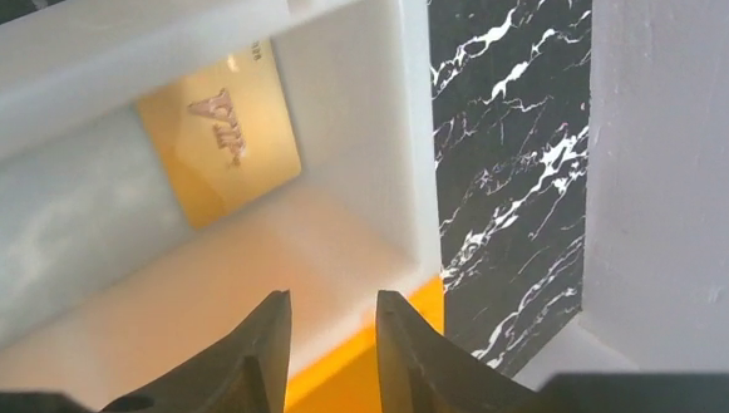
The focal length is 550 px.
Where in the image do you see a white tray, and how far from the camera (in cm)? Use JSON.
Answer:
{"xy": [360, 113], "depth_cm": 16.9}

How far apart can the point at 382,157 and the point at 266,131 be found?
6.2 centimetres

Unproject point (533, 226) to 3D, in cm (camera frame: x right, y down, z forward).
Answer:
(12.6, 1.5, 41.2)

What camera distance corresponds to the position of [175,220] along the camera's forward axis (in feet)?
0.693

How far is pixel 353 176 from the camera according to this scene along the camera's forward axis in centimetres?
19.8

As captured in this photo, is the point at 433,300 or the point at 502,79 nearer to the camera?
the point at 433,300

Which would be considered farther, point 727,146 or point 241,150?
point 727,146

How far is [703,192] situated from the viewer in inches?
13.91

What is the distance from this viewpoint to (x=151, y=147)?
19.2cm

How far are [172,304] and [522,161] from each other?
24.4cm

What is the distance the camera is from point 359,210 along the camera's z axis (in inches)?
8.23

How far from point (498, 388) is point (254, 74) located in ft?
0.508

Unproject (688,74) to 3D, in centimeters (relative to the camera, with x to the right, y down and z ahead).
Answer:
(17.8, -7.2, 31.0)

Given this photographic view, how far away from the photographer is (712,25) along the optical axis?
0.282 metres

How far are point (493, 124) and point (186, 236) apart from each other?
18.7 cm

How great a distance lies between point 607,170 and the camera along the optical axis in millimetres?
415

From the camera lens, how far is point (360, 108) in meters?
0.168
